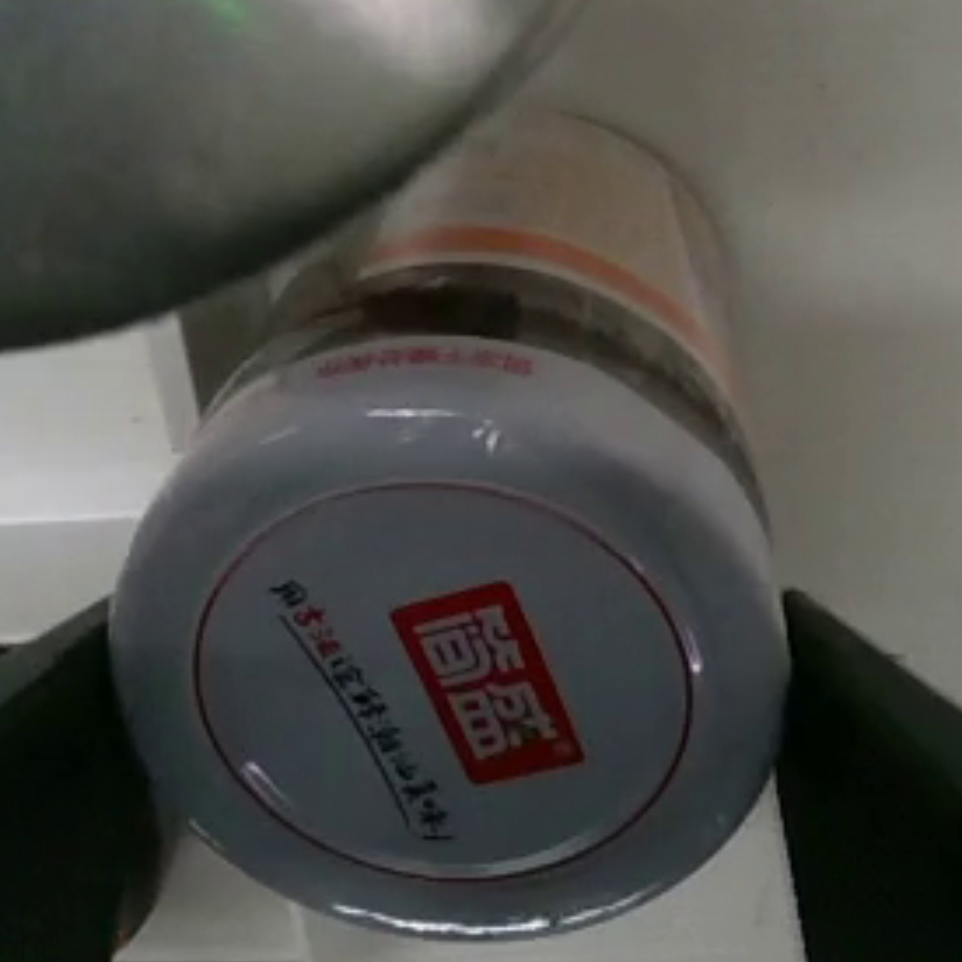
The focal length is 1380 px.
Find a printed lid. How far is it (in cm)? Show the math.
Position in the image: (446, 634)
Endpoints: (113, 638), (781, 638)
Size in pixels = 781 - 113 = 668 px
Physical size: about 5.8 cm
Distance = focal length * physical size / size in pixels = 1380 * 5.8 / 668 = 12.0 cm
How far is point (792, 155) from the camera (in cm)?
19.1
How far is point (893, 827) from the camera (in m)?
0.094
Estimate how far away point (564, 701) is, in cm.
11.9
